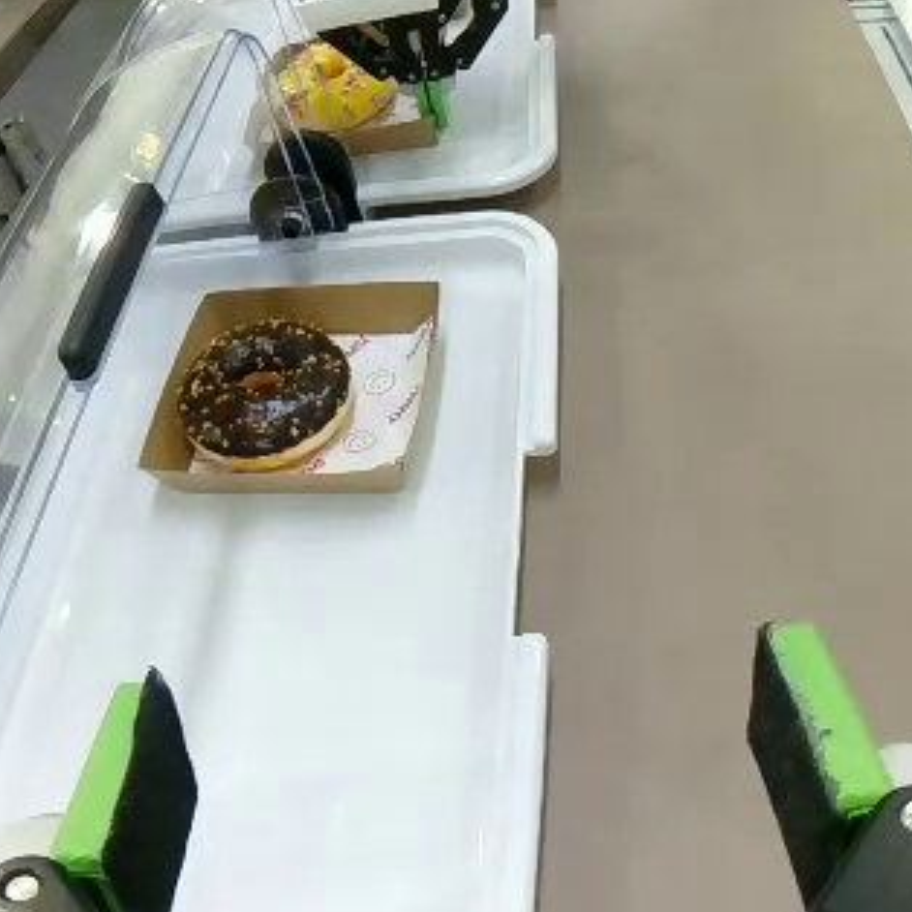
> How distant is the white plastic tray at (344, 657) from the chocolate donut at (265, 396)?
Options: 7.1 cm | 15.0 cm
15.0 cm
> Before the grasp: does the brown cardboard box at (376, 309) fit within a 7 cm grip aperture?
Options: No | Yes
No
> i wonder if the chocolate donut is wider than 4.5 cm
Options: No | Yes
Yes
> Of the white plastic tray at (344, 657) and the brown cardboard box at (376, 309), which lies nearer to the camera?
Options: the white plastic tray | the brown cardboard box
the white plastic tray
